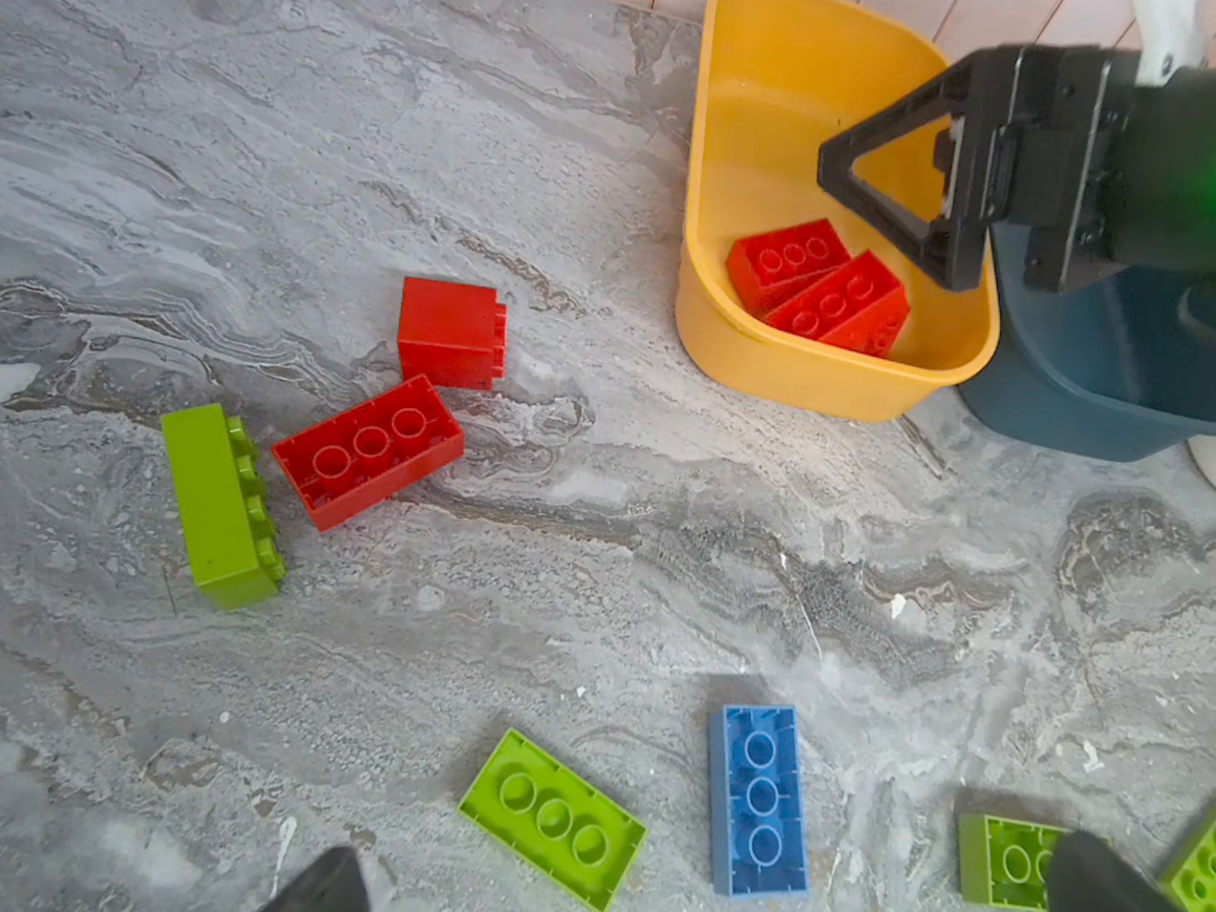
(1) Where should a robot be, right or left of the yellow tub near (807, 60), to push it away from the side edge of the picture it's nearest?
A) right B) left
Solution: A
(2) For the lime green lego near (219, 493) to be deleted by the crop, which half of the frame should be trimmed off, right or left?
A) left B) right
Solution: A
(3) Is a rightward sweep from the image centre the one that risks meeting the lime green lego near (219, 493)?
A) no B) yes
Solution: A
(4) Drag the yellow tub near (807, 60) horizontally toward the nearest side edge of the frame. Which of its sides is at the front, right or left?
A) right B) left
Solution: A
